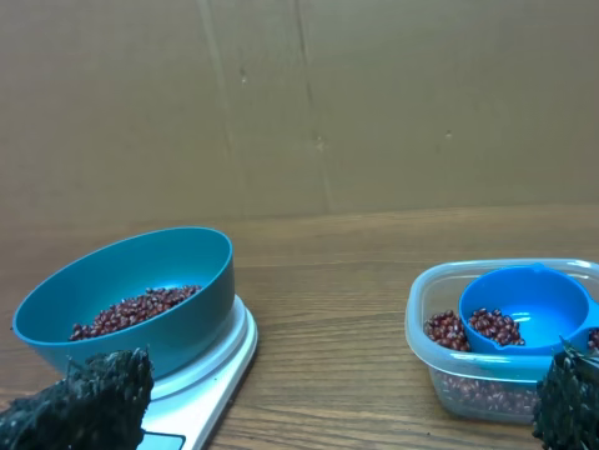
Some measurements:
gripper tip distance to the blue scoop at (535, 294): 0.268 metres
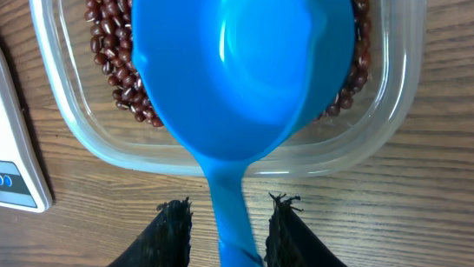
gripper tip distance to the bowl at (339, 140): 0.096 metres
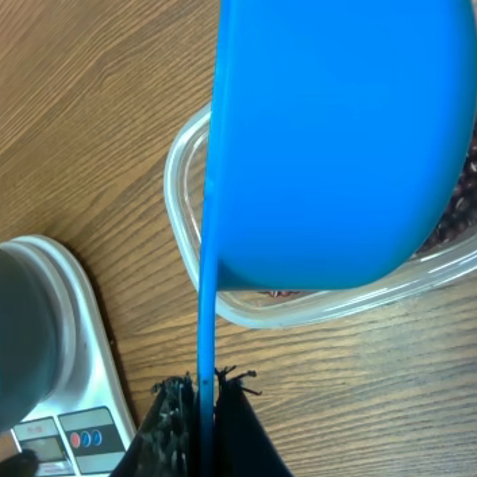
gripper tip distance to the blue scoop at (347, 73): 0.071 metres
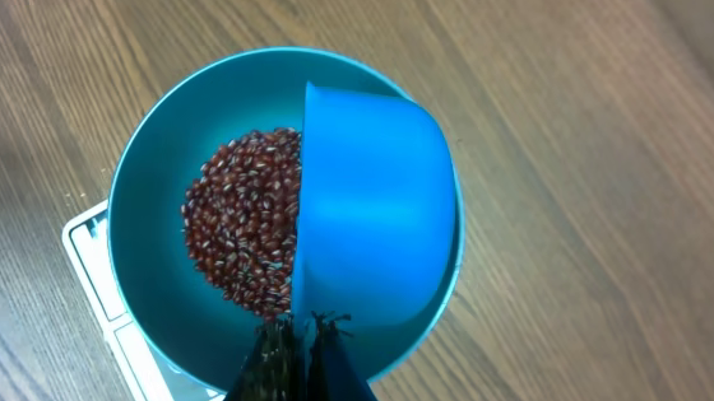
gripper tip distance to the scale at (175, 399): 0.214 metres
